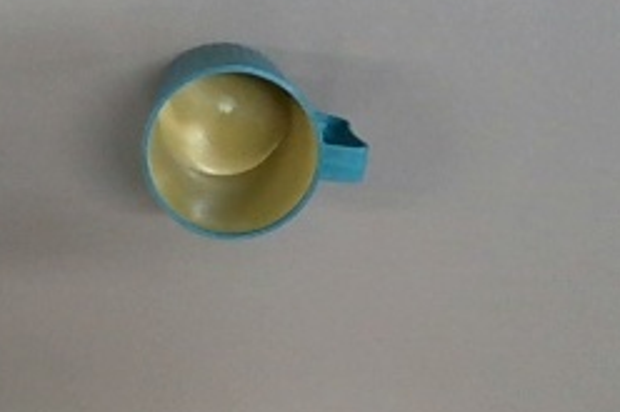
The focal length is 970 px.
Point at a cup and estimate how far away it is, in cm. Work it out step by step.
Pixel: (241, 151)
Edges: (185, 223), (294, 86)
Size in pixels = √((294 − 185)² + (223 − 86)²) = 175 px
Actual size ≈ 9.5 cm
Depth = focal length × actual size ÷ size in pixels = 970 × 9.5 ÷ 175 = 52.7 cm
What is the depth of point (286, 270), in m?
0.555
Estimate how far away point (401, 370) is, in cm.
57.2
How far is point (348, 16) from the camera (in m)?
0.512
